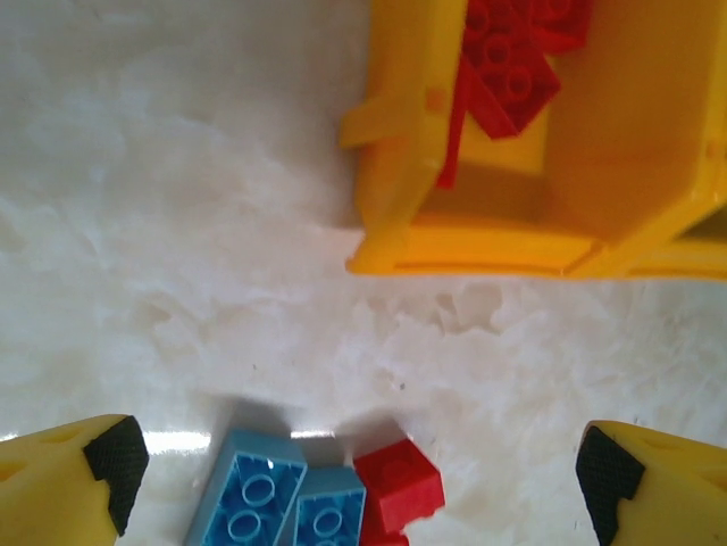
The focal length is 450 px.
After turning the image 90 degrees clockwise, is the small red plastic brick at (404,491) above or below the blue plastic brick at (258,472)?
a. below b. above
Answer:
a
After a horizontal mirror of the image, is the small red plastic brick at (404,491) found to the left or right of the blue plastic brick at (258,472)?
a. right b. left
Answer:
b
